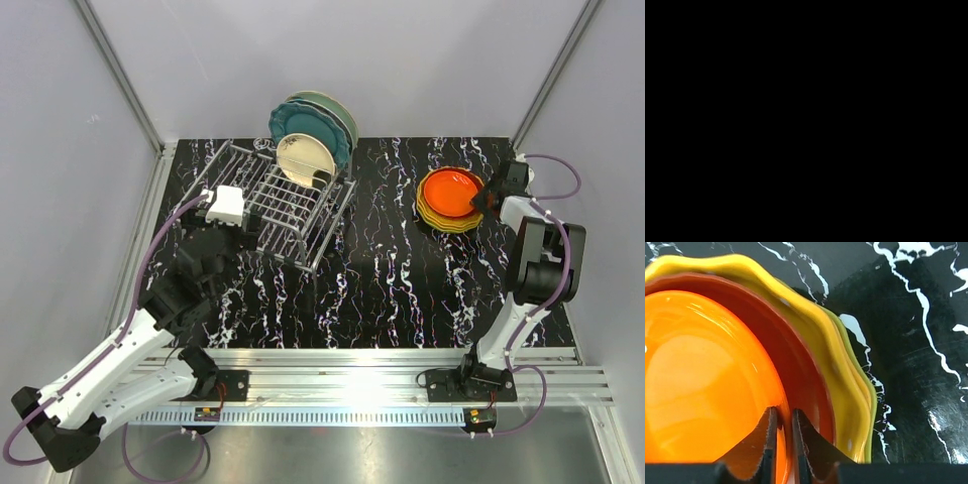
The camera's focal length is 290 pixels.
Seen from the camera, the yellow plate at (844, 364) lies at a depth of 6 inches.
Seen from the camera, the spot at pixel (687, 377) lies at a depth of 7 inches.
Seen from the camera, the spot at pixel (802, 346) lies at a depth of 6 inches.
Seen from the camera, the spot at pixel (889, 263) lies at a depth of 7 inches.
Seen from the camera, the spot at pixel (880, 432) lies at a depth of 8 inches.
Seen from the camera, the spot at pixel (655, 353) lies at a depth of 7 inches.
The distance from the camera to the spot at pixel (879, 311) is 7 inches.
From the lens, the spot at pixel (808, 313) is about 5 inches away.
